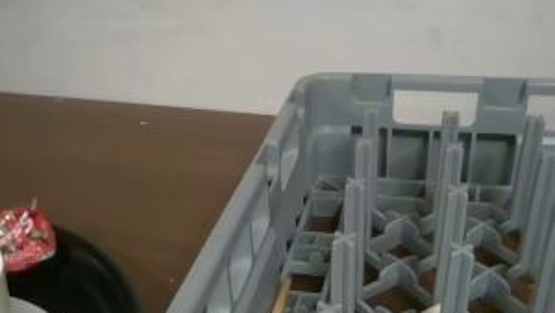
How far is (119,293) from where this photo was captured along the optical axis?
37.2 centimetres

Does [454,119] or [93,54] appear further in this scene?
[93,54]

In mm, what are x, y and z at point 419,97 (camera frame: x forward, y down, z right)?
(498, -48, 115)

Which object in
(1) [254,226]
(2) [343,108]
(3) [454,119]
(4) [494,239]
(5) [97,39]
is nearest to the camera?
(1) [254,226]

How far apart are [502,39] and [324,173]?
22.1cm

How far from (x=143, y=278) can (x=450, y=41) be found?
364 millimetres

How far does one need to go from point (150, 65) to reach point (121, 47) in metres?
0.041

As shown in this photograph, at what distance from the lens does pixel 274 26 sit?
24.75 inches

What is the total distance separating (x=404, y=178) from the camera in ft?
1.611

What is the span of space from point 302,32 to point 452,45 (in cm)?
14.8

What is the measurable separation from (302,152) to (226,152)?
0.154 metres

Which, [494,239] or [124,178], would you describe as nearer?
[494,239]

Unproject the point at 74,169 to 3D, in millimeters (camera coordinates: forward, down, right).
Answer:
(568, 12, -194)

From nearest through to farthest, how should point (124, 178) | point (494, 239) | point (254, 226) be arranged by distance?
point (254, 226) < point (494, 239) < point (124, 178)

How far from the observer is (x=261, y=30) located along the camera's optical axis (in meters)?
0.635

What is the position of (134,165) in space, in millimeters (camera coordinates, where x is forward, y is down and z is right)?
(571, 9, -138)

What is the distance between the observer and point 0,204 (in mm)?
513

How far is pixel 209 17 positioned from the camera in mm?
646

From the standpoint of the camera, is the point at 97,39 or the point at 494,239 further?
the point at 97,39

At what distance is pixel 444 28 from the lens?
578mm

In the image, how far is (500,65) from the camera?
0.577m

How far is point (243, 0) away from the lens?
0.627m

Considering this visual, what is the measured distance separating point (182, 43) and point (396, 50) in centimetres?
23.4
